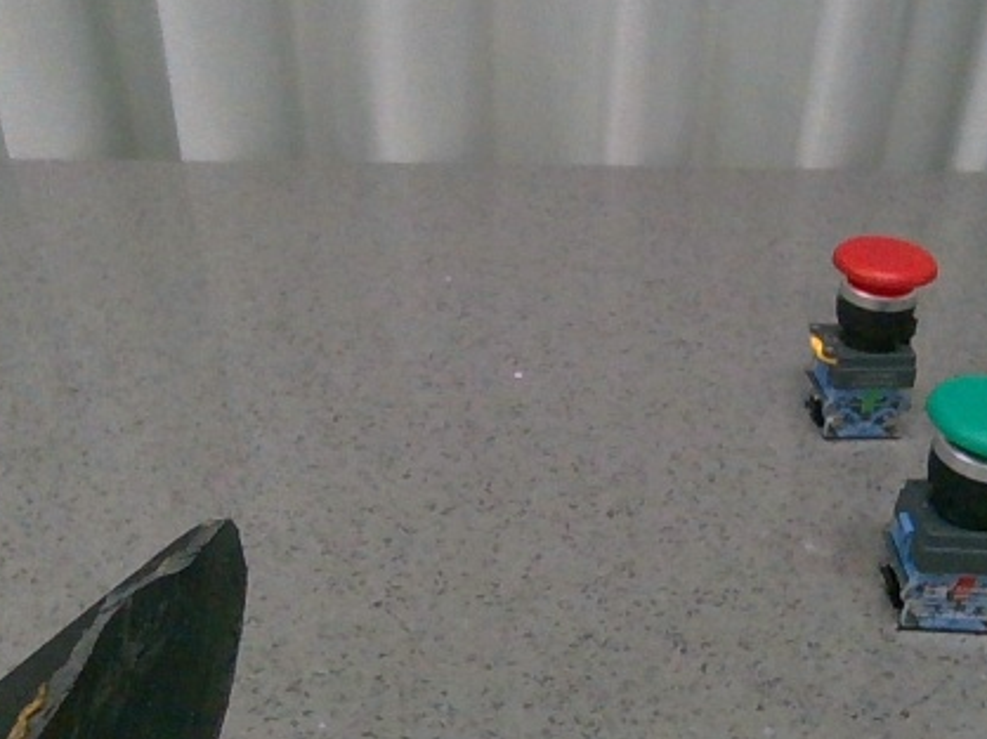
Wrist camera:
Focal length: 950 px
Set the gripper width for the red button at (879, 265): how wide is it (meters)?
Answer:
0.037 meters
